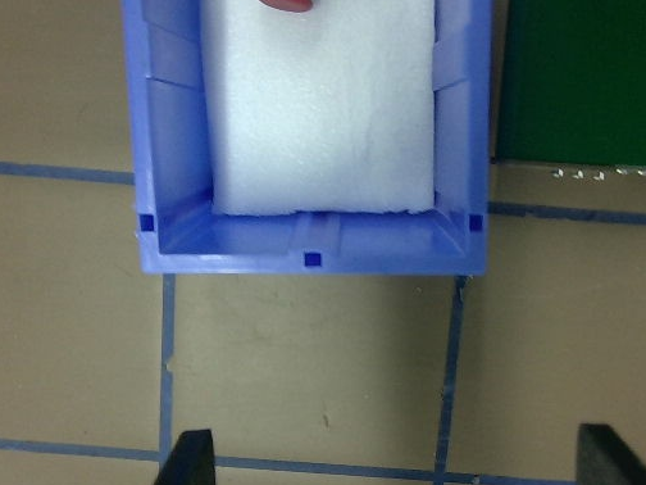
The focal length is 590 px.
straight-line distance the surface at [113, 146] to the surface at [340, 182]	18.4 centimeters
distance from the surface at [128, 196] to the surface at [614, 144]	36.4 centimeters
depth order the surface at [128, 196] vs the surface at [614, 144] - farther	the surface at [128, 196]
Euclidean distance the surface at [540, 303] to the surface at [165, 285]	31.1 centimeters
the surface at [165, 285] observed depth	49.7 centimeters
the surface at [340, 182] z-depth	44.2 centimeters
